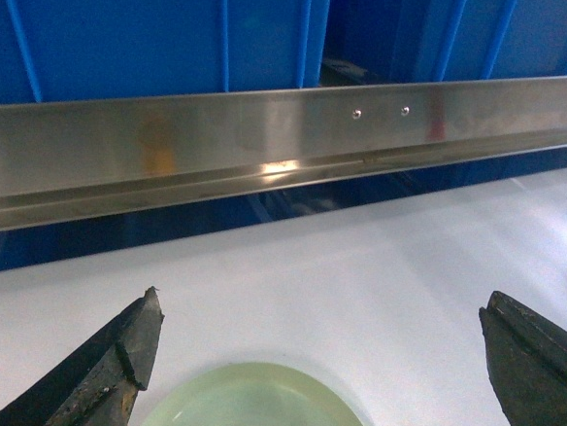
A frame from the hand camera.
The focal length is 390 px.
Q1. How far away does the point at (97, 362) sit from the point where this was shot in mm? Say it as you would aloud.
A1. seventy-two millimetres

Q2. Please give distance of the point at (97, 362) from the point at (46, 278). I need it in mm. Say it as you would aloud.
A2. three hundred sixty-six millimetres

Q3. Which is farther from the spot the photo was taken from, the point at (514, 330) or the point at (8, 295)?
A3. the point at (8, 295)

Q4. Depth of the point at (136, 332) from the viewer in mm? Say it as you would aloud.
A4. eighty-four millimetres

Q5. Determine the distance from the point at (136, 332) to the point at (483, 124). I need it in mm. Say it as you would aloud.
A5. four hundred seventy-six millimetres

